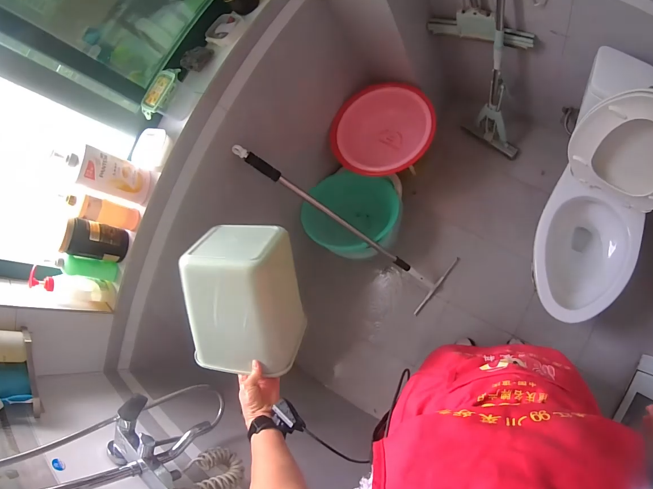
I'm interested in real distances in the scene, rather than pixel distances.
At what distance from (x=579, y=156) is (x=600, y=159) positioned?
6.7cm

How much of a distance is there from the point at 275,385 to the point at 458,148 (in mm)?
1233

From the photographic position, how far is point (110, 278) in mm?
788

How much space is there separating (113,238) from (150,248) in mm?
109

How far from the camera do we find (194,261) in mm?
590

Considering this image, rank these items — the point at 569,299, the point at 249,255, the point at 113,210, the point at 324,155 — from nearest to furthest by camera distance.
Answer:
the point at 249,255
the point at 113,210
the point at 569,299
the point at 324,155

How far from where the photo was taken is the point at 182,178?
82.6 cm

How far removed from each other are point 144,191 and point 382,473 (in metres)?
0.814

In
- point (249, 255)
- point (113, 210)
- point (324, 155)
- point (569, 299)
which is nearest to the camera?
point (249, 255)

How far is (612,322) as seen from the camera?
1037 millimetres

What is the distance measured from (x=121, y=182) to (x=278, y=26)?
0.572m

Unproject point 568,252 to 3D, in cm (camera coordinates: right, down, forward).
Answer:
(82.7, 1.5, 100.0)

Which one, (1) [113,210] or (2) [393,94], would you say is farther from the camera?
(2) [393,94]

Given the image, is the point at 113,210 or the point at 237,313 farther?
the point at 113,210

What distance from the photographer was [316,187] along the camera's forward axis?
1.346m

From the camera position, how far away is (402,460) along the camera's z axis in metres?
0.244

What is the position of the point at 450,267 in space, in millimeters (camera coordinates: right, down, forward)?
(494, 91, 1336)

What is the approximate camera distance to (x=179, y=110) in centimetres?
78.5

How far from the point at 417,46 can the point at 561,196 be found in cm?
78.0

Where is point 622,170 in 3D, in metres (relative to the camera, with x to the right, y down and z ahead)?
(0.765, -0.220, 0.663)

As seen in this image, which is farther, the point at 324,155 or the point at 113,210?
the point at 324,155

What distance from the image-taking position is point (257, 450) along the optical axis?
48.0 centimetres

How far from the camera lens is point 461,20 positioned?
88.6 centimetres
